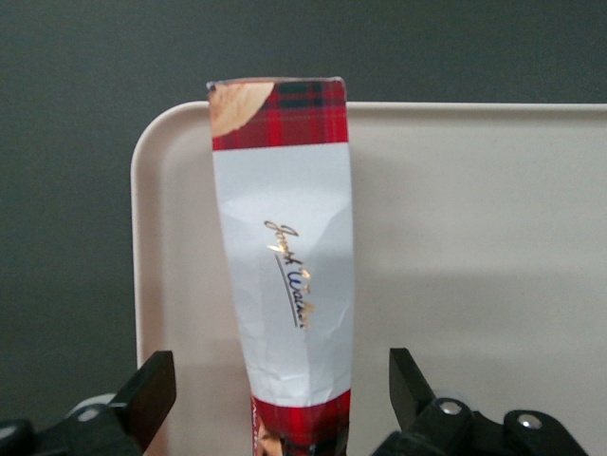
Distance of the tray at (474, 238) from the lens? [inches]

about 7.5 inches

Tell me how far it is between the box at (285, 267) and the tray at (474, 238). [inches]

about 5.1 inches

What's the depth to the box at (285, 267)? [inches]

about 3.9 inches

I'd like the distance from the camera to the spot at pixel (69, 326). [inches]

about 7.3 inches

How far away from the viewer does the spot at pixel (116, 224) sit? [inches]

about 7.3 inches

